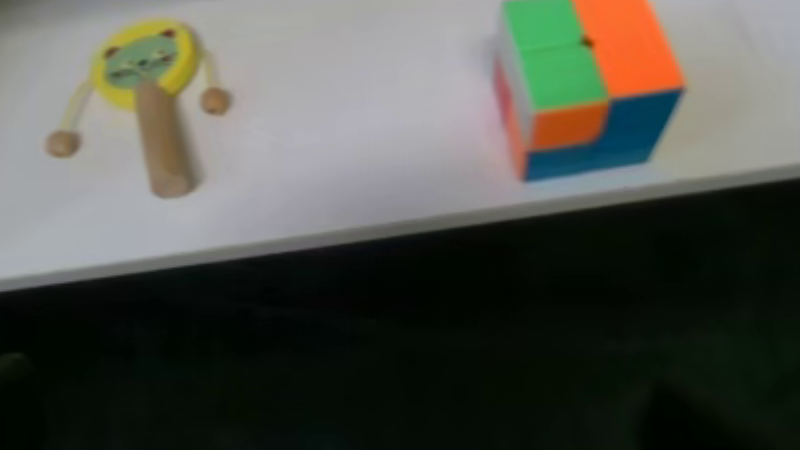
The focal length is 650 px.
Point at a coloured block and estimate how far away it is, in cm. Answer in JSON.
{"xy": [541, 20], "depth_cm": 23.4}
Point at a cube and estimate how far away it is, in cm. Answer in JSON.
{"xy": [589, 80], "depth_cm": 21.8}
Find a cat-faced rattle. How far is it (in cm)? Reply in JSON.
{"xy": [145, 62], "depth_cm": 30.6}
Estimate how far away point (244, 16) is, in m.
0.325
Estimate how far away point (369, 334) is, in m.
0.327
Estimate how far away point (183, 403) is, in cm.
32.1
